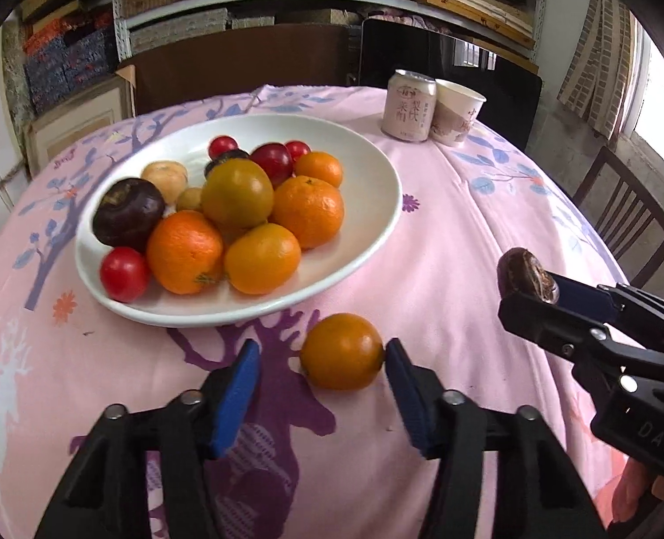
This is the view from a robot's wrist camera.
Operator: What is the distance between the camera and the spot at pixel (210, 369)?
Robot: 12.7 centimetres
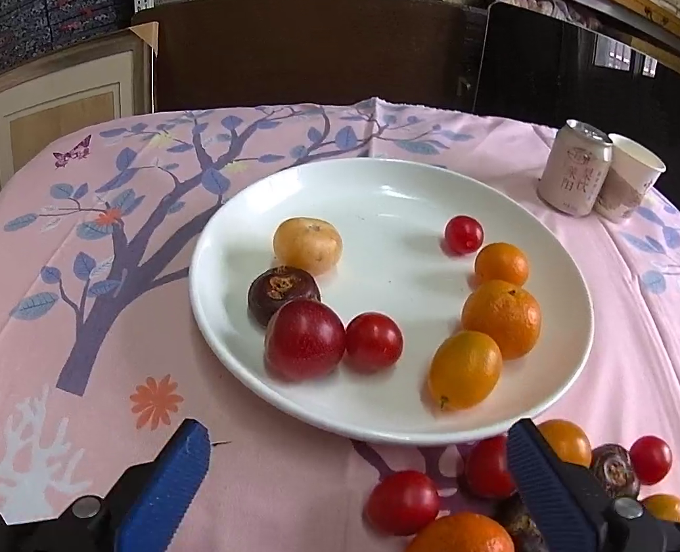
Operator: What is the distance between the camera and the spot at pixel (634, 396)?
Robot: 21.1 centimetres
